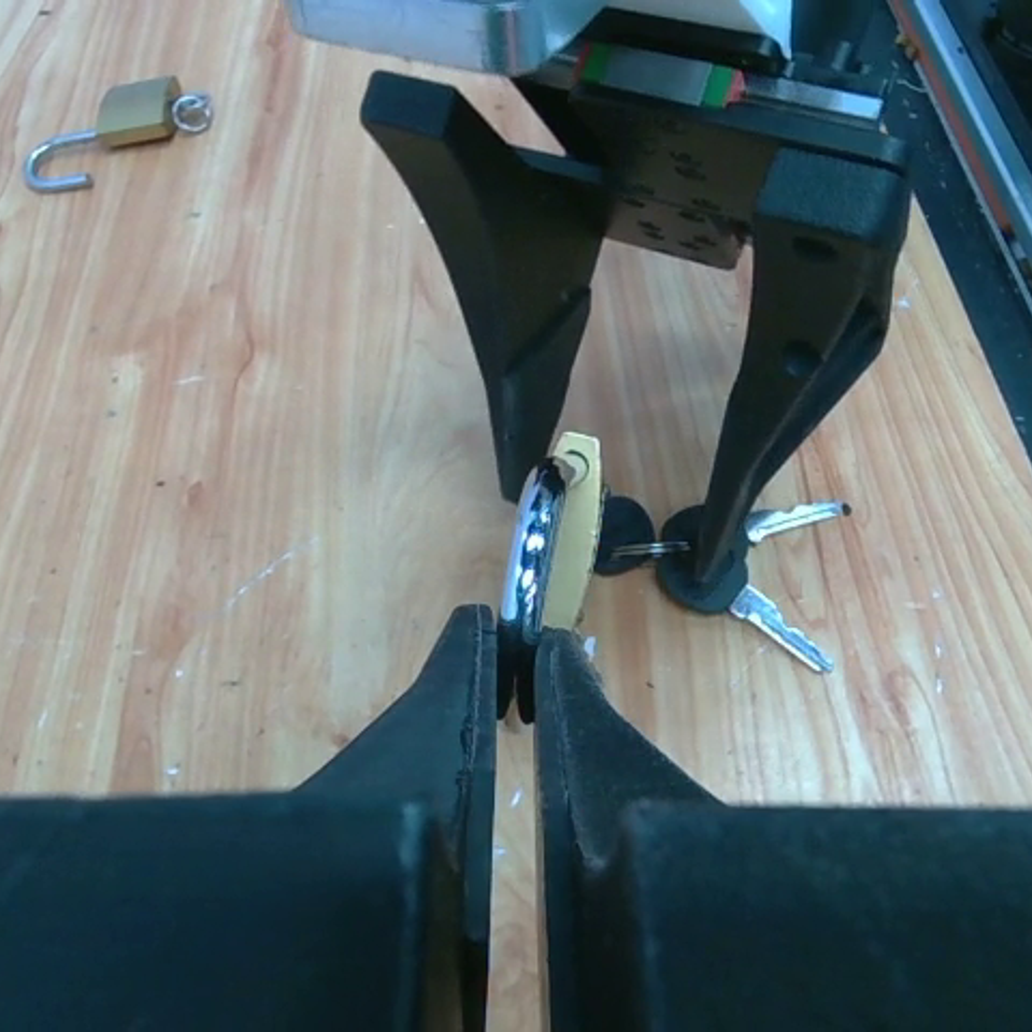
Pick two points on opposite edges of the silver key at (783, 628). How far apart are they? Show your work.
True size ≈ 3.1 cm
Opposite edges: (736, 595), (833, 663)
Apparent size = √((833 - 736)² + (663 - 595)²) = 118 px
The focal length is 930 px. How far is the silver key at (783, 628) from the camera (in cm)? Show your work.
Depth = focal length × true size / apparent size = 930 × 3.1 / 118 = 24.4 cm
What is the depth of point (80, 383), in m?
0.335
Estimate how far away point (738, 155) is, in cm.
16.6
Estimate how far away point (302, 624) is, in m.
0.274
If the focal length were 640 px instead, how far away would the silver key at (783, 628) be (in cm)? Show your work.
Depth = focal length × true size / apparent size = 640 × 3.1 / 118 = 16.8 cm
